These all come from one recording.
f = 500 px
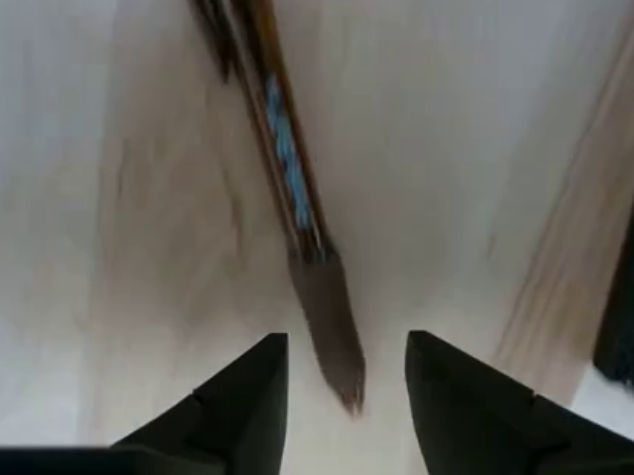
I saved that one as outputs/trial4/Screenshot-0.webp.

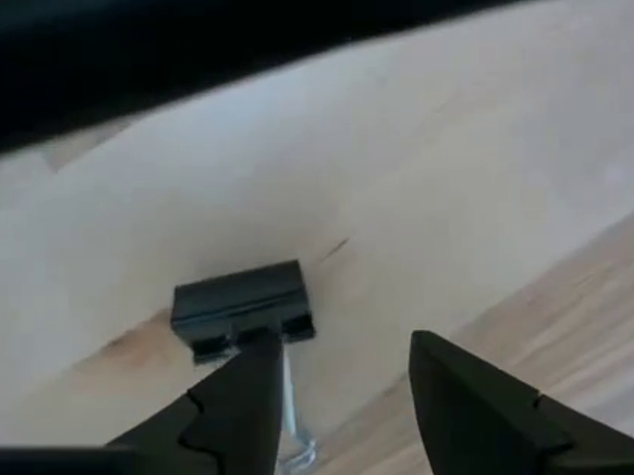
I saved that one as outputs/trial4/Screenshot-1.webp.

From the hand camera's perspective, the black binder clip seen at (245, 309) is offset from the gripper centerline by 6 mm up.
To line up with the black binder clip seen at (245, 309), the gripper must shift left.
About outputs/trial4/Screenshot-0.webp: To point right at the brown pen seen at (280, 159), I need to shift 15 mm to the left and 43 mm up.
